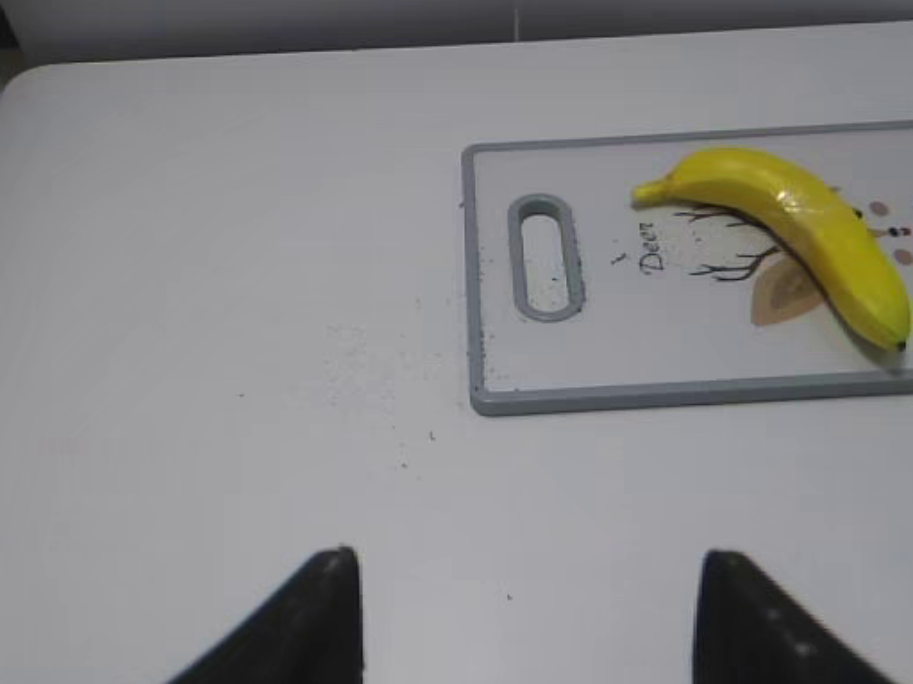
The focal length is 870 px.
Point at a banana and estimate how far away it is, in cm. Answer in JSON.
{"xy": [756, 184], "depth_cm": 51.1}
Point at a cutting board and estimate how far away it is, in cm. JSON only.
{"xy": [606, 302], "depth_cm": 49.8}
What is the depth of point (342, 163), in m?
0.60
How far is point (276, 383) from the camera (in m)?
0.48
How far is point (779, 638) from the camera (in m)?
0.09
